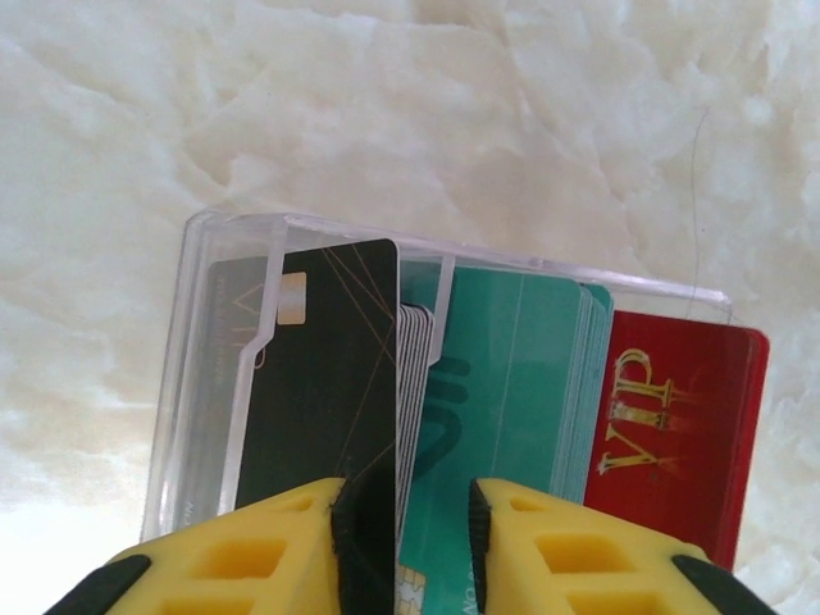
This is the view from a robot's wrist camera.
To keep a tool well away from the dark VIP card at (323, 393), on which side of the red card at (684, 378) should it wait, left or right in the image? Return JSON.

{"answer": "right"}

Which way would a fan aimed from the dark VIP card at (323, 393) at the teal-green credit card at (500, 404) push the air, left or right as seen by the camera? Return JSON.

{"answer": "right"}

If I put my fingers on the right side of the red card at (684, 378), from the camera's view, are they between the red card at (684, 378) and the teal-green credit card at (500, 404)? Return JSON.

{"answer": "no"}

